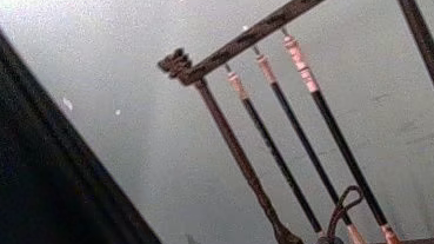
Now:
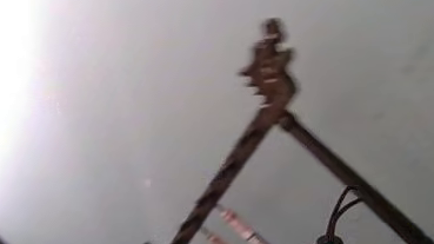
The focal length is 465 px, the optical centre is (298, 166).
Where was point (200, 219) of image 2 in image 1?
[257, 38]
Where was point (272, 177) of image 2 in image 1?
[314, 31]
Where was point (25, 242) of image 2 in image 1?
[12, 18]
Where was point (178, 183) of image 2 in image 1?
[213, 7]
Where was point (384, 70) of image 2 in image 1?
out of view
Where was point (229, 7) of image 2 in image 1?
out of view
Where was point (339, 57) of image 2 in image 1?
out of view
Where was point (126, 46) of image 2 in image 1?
out of view
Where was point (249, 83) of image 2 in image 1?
out of view
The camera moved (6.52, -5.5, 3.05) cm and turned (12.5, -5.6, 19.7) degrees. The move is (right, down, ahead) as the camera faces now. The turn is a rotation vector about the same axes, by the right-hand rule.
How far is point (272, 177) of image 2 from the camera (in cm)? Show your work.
In image 1: (314, 31)
Lens distortion: small
With the camera's turn undone = (314, 31) rotated by (-12.5, 5.6, -19.7) degrees = (330, 129)
Disparity in x = 330 - 272 = 58 px
Pixels from centre = 330 - 298 = 32 px
Depth = (focal length * move right - pixels from centre * move ahead) / disparity = (465 * 6.52 - 32 * 3.05) / 58 = (3031.8 - 97.6) / 58 = 2934.2 / 58 = 50.6 cm
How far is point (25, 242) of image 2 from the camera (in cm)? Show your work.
In image 1: (12, 18)
Lens distortion: small
With the camera's turn undone = (12, 18) rotated by (-12.5, 5.6, -19.7) degrees = (62, 215)
Disparity in x = 62 - 25 = 37 px
Pixels from centre = 62 - 298 = -236 px
Depth = (focal length * move right - pixels from centre * move ahead) / disparity = (465 * 6.52 - (-236) * 3.05) / 37 = (3031.8 - (-719.8)) / 37 = 3751.6 / 37 = 101.4 cm
